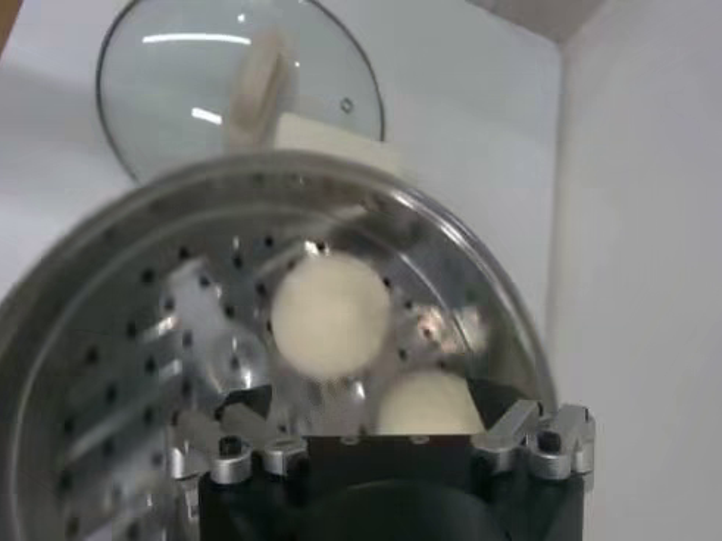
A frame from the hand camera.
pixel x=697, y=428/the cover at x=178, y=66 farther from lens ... The cover at x=178, y=66
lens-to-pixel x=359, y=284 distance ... 28 centimeters
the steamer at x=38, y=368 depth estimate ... 25 centimeters
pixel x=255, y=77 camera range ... 45 centimeters
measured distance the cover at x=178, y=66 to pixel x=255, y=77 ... 9 centimeters
